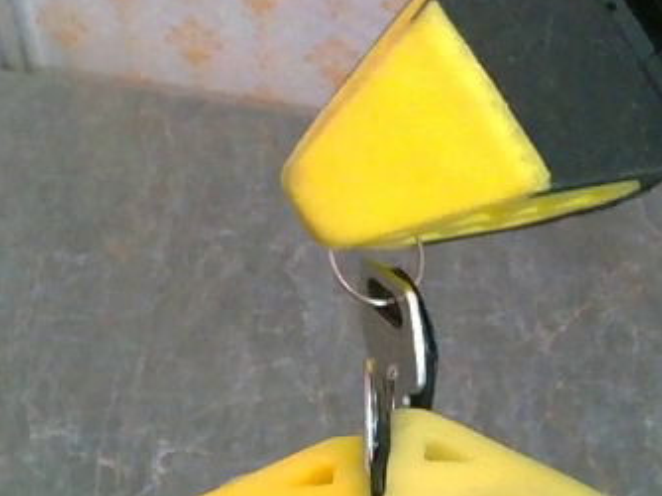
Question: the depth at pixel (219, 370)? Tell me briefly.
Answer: Measured from the camera, pixel (219, 370) is 0.485 m away.

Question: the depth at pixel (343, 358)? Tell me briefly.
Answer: Measured from the camera, pixel (343, 358) is 0.490 m away.

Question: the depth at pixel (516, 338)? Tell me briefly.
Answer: Measured from the camera, pixel (516, 338) is 0.498 m away.

